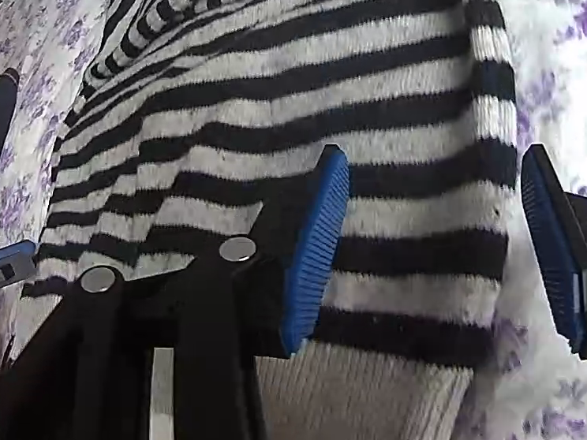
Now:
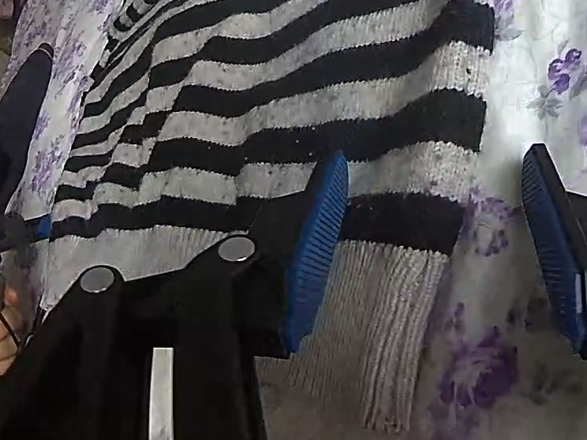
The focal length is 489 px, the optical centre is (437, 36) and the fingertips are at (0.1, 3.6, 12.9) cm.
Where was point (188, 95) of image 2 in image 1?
[186, 181]
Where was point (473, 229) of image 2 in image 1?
[494, 351]
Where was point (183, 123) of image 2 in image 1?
[182, 210]
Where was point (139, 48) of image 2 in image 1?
[124, 111]
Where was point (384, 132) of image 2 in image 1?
[407, 252]
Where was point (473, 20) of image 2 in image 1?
[500, 162]
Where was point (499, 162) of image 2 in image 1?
[518, 288]
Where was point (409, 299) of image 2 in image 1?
[439, 408]
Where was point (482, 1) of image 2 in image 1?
[507, 142]
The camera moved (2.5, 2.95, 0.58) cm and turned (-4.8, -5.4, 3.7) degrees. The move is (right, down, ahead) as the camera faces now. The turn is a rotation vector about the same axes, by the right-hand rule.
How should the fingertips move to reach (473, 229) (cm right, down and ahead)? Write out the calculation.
Same point in image 1: (494, 351)
Lens distortion: too large to triangulate
Depth ≈ 11.8 cm
Right of the camera ≈ 0.9 cm
Down from the camera ≈ 4.9 cm
Offset = (right, down, depth) − fingertips = (0.9, 4.9, 11.8) − (0.1, 3.6, 12.9) = (0.8, 1.3, -1.1) cm
Is that point where the fingertips would close? yes
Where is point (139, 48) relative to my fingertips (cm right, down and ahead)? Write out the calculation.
Same point in image 1: (124, 111)
Lens distortion: too large to triangulate
Depth ≈ 28.2 cm
Right of the camera ≈ -19.9 cm
Down from the camera ≈ 0.8 cm
Offset = (right, down, depth) − fingertips = (-19.9, 0.8, 28.2) − (0.1, 3.6, 12.9) = (-20.0, -2.8, 15.3) cm
Is that point where the fingertips would close? no
